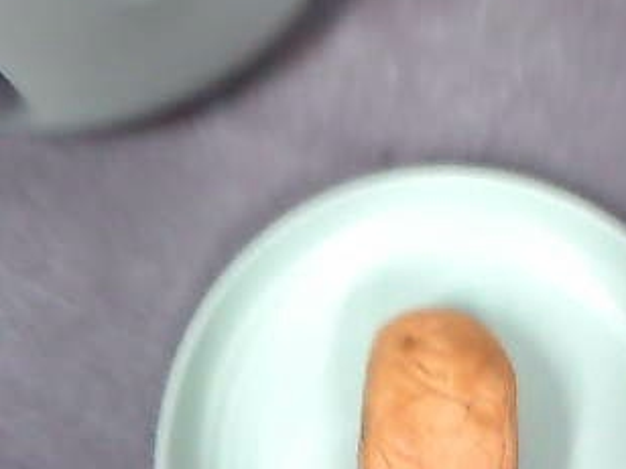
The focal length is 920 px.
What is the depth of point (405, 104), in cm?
39.4
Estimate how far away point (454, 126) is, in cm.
38.5
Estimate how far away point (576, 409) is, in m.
0.323
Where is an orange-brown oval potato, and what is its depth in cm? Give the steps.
Pixel: (437, 449)
Edge pixels: (360, 458), (515, 458)
Size in the image = 515 - 360 = 155 px
Real size ≈ 4.7 cm
Distance = focal length × real size / size in the image = 920 × 4.7 / 155 = 27.9 cm
